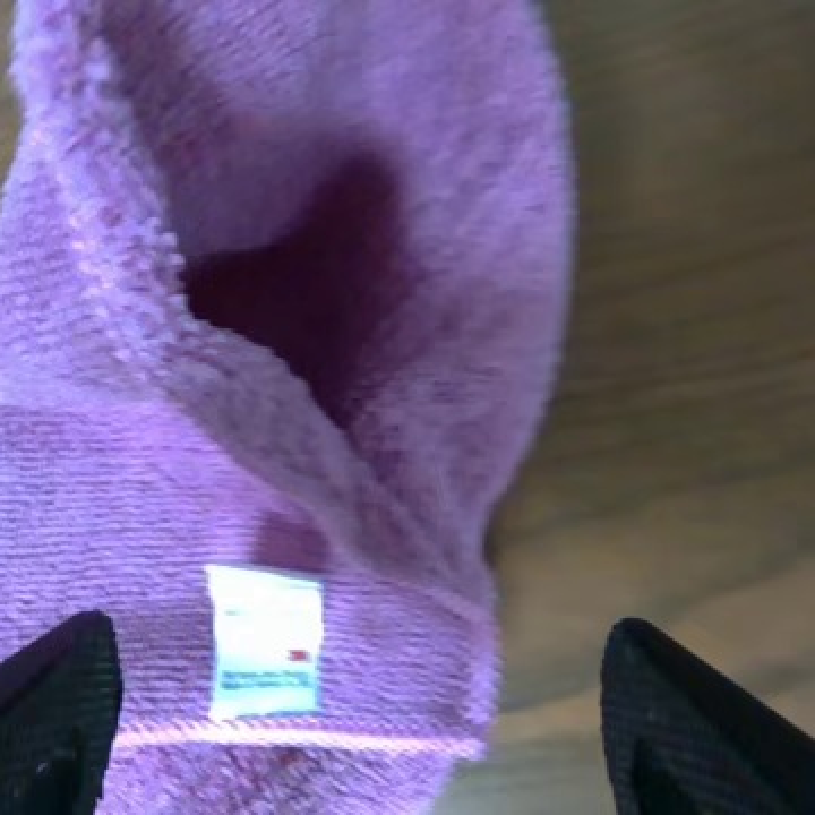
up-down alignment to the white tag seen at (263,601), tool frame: down 2.4 cm
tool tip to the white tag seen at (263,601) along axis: 4.3 cm
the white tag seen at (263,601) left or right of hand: left
